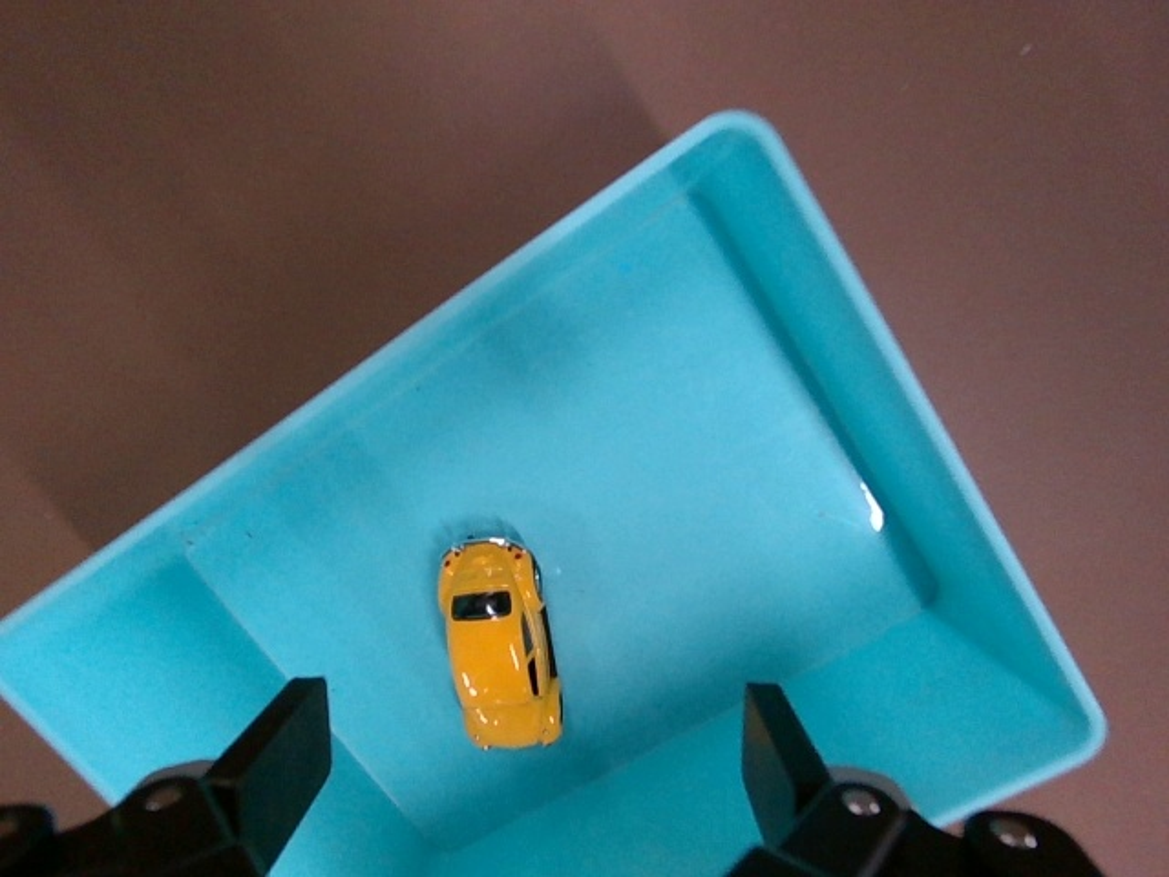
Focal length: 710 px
Prompt: What's the grasp width for the yellow beetle car?
A: 2.7 inches
B: 4.1 inches
C: 1.8 inches
D: 1.2 inches
Response: C

Prompt: What does the yellow beetle car measure lengthwise?
A: 3.9 inches
B: 1.9 inches
C: 7.9 inches
D: 1.0 inches
Response: A

